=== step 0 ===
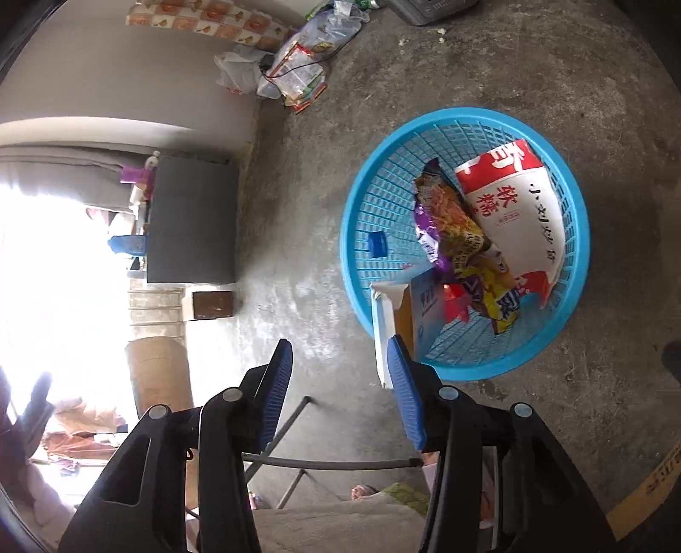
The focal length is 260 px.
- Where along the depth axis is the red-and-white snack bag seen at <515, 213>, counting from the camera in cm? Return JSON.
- {"result_cm": 21.6}
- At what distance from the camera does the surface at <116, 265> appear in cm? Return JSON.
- {"result_cm": 166.8}
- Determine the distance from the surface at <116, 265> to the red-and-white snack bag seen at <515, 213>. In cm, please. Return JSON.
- {"result_cm": 255.3}
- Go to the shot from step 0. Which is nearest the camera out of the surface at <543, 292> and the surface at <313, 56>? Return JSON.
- {"result": "surface at <543, 292>"}
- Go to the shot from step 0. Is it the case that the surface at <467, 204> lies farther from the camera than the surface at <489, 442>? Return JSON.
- {"result": true}
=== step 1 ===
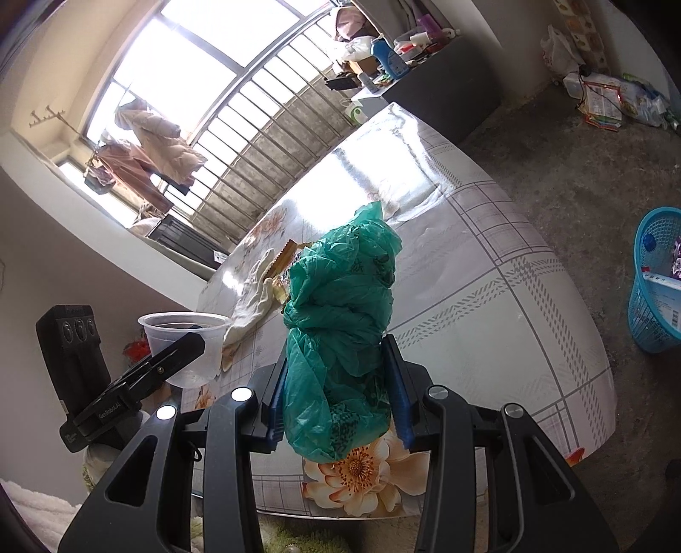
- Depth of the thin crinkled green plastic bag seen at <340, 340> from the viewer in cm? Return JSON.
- {"result_cm": 10.0}
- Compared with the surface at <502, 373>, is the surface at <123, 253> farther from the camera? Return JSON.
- {"result": true}
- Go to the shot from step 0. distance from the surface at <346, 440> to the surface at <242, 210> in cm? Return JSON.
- {"result_cm": 96.1}
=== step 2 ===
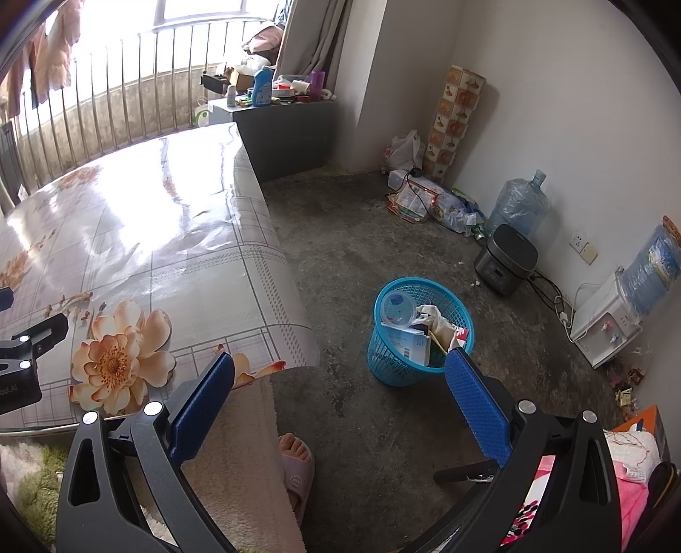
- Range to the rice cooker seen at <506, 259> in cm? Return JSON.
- {"result_cm": 85.1}
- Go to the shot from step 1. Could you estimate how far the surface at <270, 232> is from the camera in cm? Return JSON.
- {"result_cm": 51.3}
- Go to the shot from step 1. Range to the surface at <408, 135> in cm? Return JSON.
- {"result_cm": 33.7}
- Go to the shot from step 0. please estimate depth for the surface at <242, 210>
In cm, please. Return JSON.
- {"result_cm": 105.6}
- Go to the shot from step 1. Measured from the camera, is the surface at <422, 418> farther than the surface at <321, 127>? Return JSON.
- {"result": false}
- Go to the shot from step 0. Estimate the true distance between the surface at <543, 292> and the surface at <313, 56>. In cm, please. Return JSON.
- {"result_cm": 90.8}
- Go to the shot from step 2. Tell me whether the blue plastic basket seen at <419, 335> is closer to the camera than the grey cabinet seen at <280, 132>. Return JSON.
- {"result": true}
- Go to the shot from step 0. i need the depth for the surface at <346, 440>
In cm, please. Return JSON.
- {"result_cm": 60.6}
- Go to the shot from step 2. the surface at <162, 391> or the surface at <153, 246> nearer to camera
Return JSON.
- {"result": "surface at <162, 391>"}
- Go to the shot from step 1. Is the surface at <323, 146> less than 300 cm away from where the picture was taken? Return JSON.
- {"result": true}
